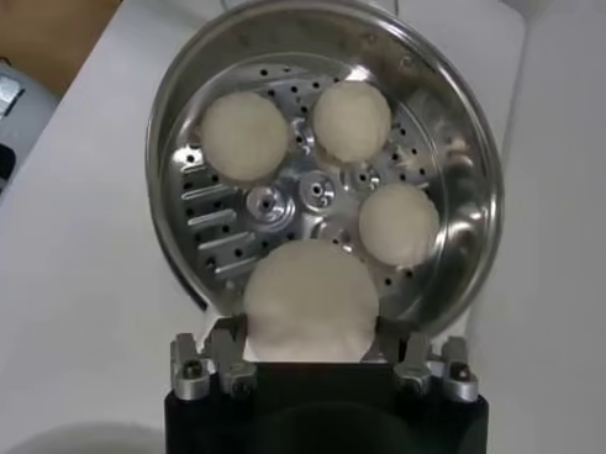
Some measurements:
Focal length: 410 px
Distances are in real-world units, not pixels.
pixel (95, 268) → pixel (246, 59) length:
27.8 cm
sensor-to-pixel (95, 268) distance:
45.0 cm
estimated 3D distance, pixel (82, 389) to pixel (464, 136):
46.3 cm
